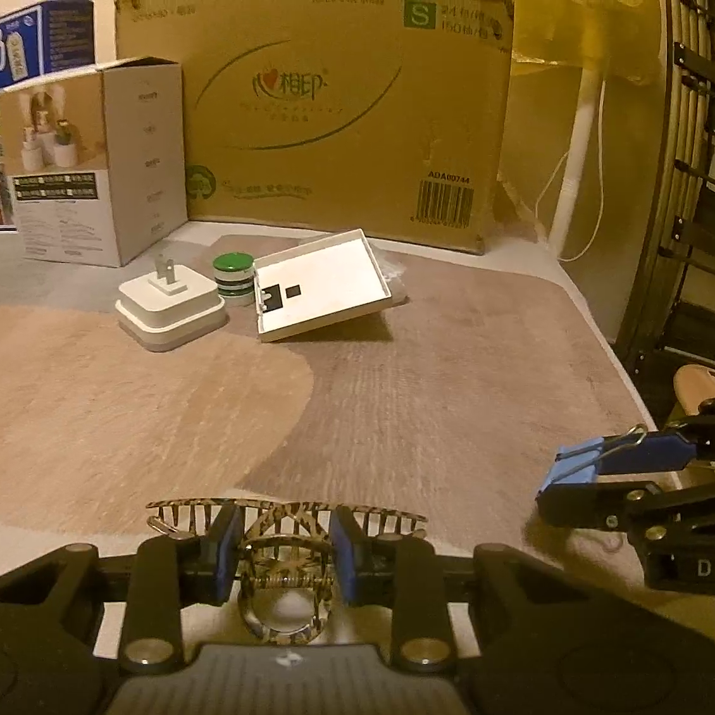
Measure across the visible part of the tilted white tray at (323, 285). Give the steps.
Physical size ≈ 9.1 cm
Edges: (255, 301), (381, 265)
Apparent size = √((381 − 255)² + (301 − 265)²) = 131 px
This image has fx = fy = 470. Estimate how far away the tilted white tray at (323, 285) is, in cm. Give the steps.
Depth = focal length × physical size / apparent size = 470 × 9.1 / 131 = 32.6 cm
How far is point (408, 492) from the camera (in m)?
0.215
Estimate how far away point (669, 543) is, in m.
0.098
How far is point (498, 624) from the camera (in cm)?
7.0
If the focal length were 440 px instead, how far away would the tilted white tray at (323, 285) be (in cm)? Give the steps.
Depth = focal length × physical size / apparent size = 440 × 9.1 / 131 = 30.6 cm
